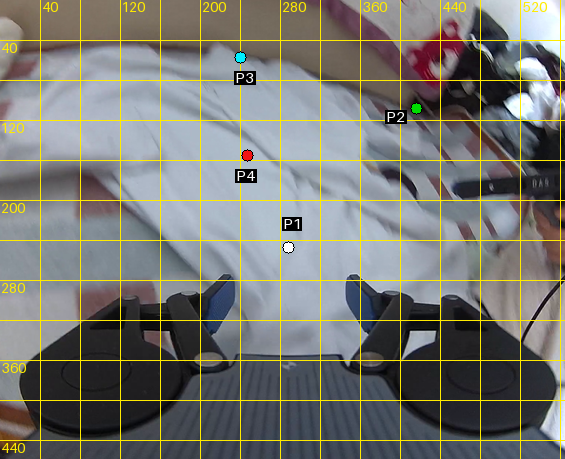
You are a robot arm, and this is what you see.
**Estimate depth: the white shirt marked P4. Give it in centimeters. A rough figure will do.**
Around 29 centimetres

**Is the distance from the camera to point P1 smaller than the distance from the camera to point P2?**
Yes

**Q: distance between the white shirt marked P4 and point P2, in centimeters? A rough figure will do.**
Around 76 centimetres

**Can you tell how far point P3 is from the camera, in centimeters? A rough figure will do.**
Around 42 centimetres

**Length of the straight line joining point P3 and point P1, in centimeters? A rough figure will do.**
Around 38 centimetres

